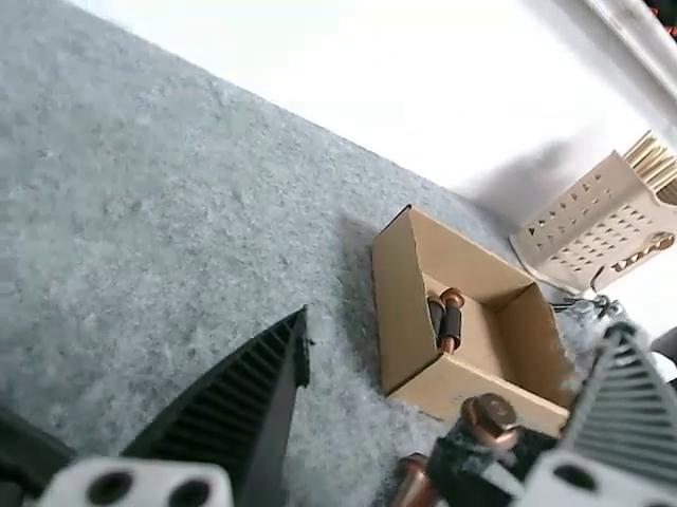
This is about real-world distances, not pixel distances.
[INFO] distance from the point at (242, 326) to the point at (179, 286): 40 millimetres.
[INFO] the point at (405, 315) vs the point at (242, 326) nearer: The point at (242, 326).
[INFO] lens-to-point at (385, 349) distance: 312 millimetres.
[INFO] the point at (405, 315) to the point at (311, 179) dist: 162 millimetres.
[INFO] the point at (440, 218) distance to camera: 531 millimetres.
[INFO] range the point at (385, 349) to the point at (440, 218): 256 millimetres.
